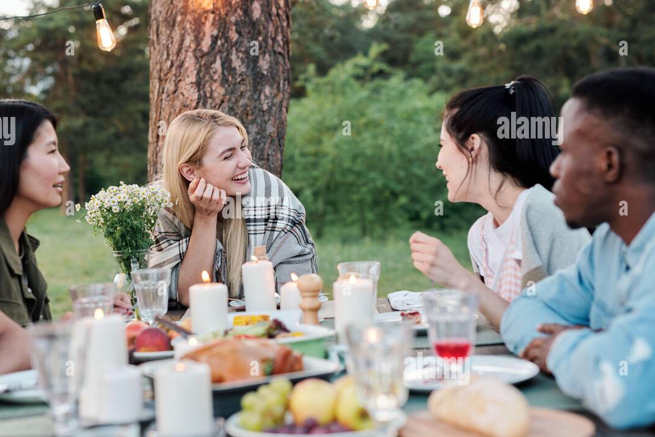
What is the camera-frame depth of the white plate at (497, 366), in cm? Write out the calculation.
Opposite edges: (404, 372), (539, 372)
Physical size parallel to the image plane ≈ 33.5 cm
Size in the image = 539 - 404 = 135 px
Focal length ≈ 780 px
Depth = focal length · physical size / size in the image = 780 · 33.5 / 135 = 193.6 cm
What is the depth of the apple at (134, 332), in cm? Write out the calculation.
Opposite edges: (146, 323), (128, 349)
Physical size parallel to the image plane ≈ 9.7 cm
Size in the image = √((146 - 128)² + (349 - 323)²) = 32 px
Depth = focal length · physical size / size in the image = 780 · 9.7 / 32 = 236.4 cm
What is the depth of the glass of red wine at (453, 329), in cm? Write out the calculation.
Opposite edges: (448, 289), (454, 379)
Physical size parallel to the image plane ≈ 21.2 cm
Size in the image = √((454 - 448)² + (379 - 289)²) = 90 px
Depth = focal length · physical size / size in the image = 780 · 21.2 / 90 = 183.7 cm
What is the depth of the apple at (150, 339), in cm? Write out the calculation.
Opposite edges: (134, 340), (171, 339)
Physical size parallel to the image plane ≈ 10.4 cm
Size in the image = √((171 - 134)² + (340 - 339)²) = 37 px
Depth = focal length · physical size / size in the image = 780 · 10.4 / 37 = 219.2 cm
